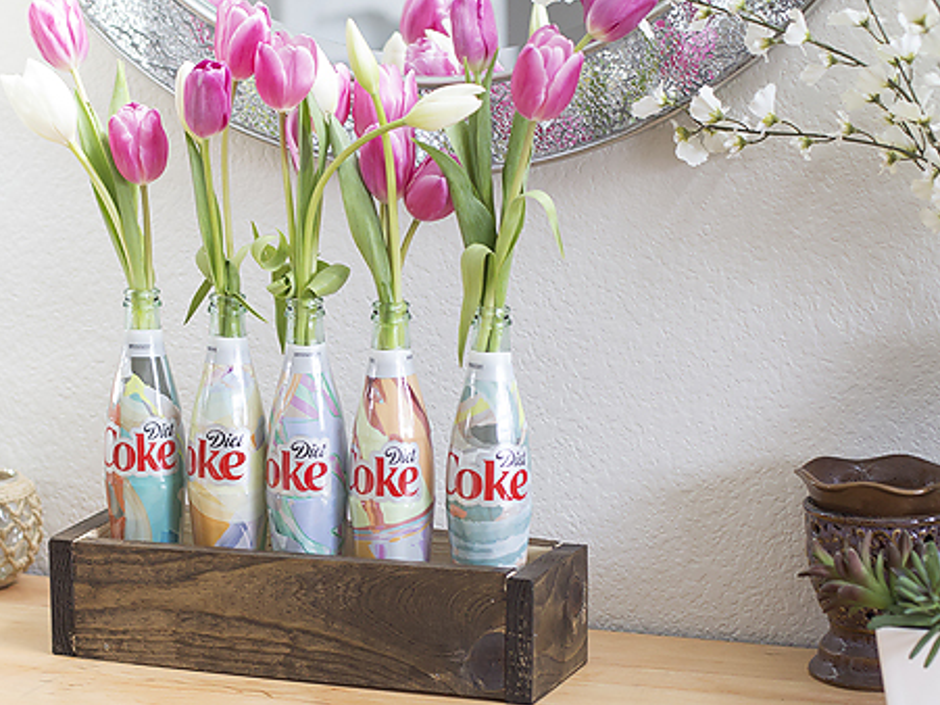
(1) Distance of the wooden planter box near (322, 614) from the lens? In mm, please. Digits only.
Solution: 1460
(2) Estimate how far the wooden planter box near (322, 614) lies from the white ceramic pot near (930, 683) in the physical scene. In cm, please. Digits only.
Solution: 39.6
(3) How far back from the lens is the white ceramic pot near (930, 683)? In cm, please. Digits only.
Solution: 134.9
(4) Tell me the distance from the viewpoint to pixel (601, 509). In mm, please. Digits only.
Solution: 1610
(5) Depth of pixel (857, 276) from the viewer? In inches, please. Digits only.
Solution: 60.2
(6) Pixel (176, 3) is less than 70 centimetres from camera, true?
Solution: no
